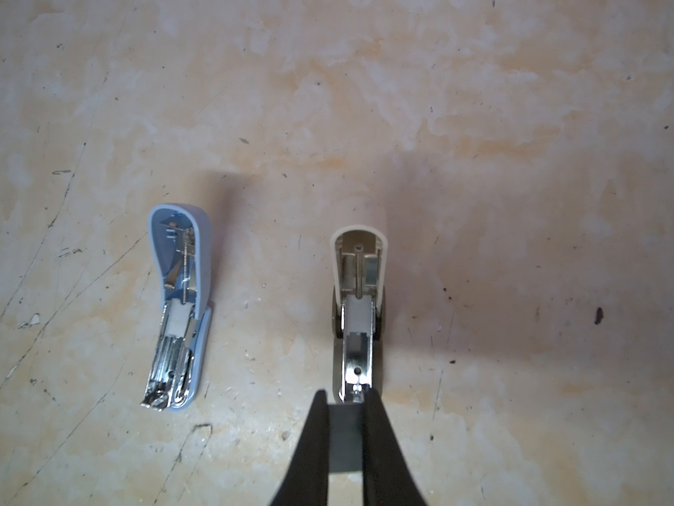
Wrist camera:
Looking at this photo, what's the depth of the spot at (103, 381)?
178 mm

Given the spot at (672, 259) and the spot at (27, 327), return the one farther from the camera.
the spot at (27, 327)

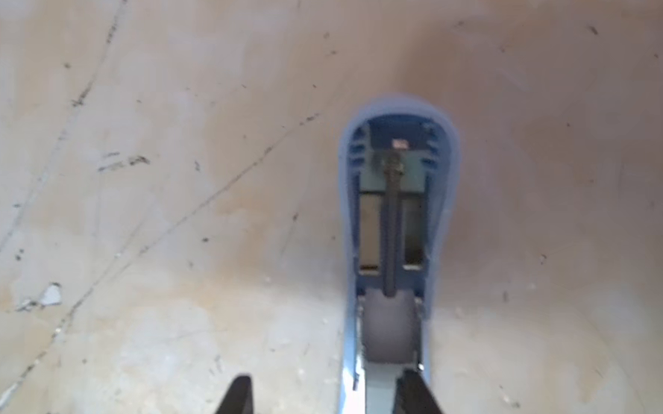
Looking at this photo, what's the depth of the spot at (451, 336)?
158 mm

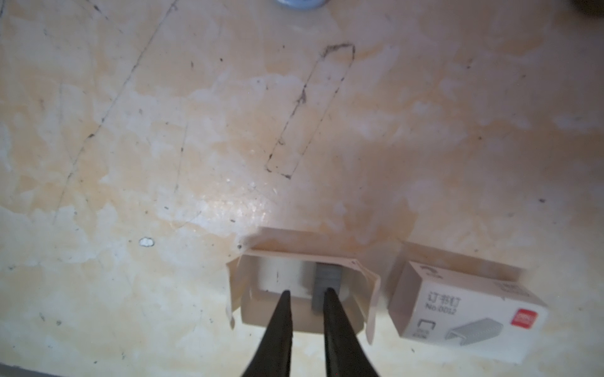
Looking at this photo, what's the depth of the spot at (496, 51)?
78 mm

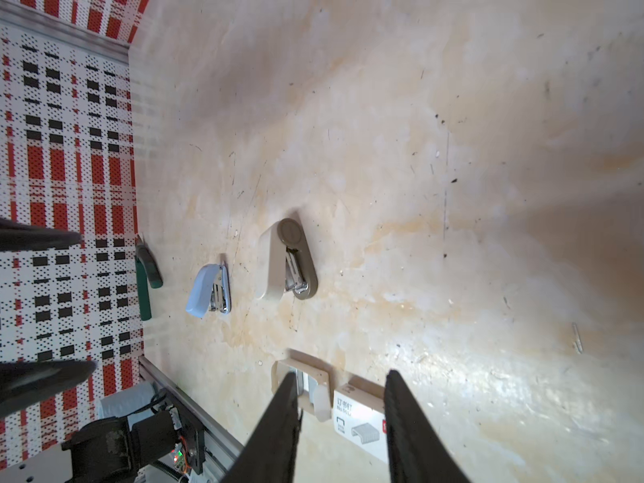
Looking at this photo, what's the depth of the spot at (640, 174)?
98 mm

